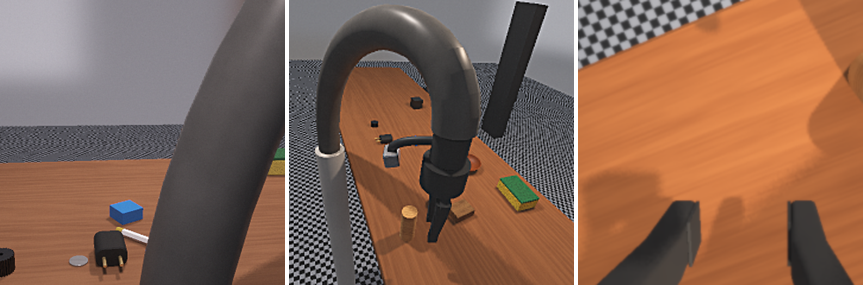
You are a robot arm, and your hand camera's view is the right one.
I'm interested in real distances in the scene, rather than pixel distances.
What's the distance between the spot at pixel column 644, row 5 and the spot at pixel column 617, row 239?
About 937 millimetres, straight-line.
Can you measure the spot at pixel column 737, row 276 to the spot at pixel column 649, row 199?
Best guess: 86 millimetres.
Tell me how far into the scene the spot at pixel column 649, row 199 sits, measured from the camera.
The depth is 301 millimetres.
